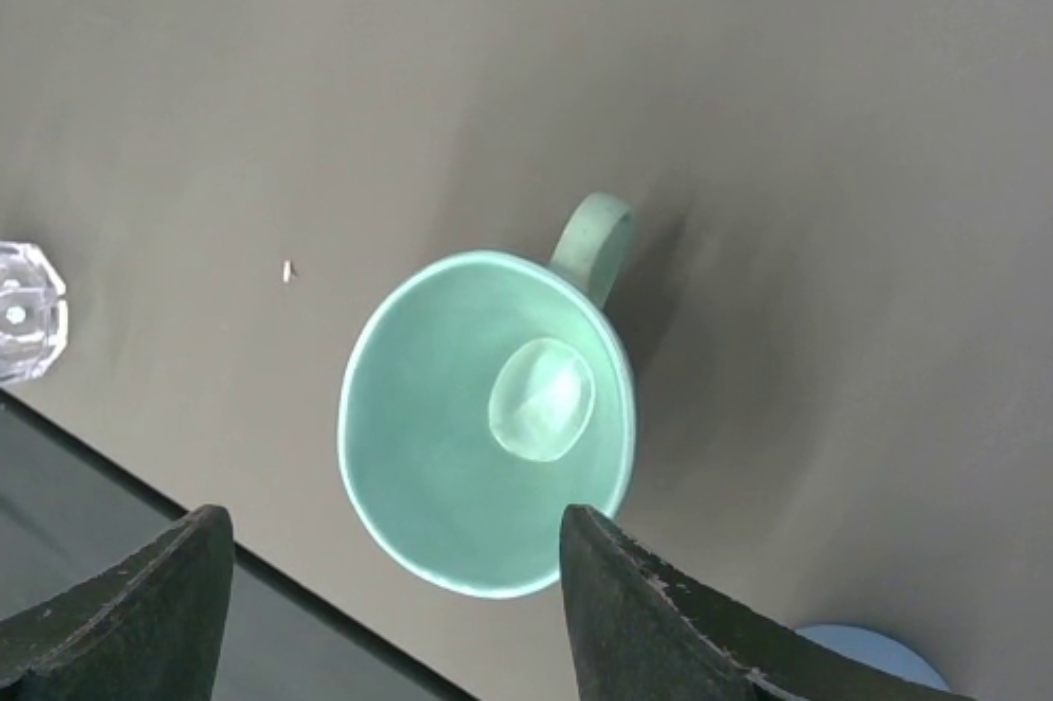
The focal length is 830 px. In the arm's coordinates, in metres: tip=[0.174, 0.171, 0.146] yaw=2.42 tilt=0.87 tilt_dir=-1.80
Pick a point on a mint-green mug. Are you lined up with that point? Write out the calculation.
Mint-green mug: pixel (488, 411)
Going straight down, the gripper lands at: (592, 431)
Error right in the image ≈ -0.037 m
Error up in the image ≈ 0.002 m
Image right, in the arm's axes = (cos(yaw), sin(yaw)) = (cos(2.42), sin(2.42)) = (-0.751, 0.661)
Image up, in the arm's axes = (-sin(yaw), cos(yaw)) = (-0.661, -0.751)
Move = error right * image right + error up * image up = -0.037 * (-0.751, 0.661) + 0.002 * (-0.661, -0.751) = (0.026, -0.026) m
New position = tip + move = (0.174, 0.171) + (0.026, -0.026) = (0.200, 0.145) m
Length of the move = sqrt(0.026^2 + (-0.026)^2) = 0.037 m
Lined up (within 0.02 m)? 0.037 >= 0.02, so no
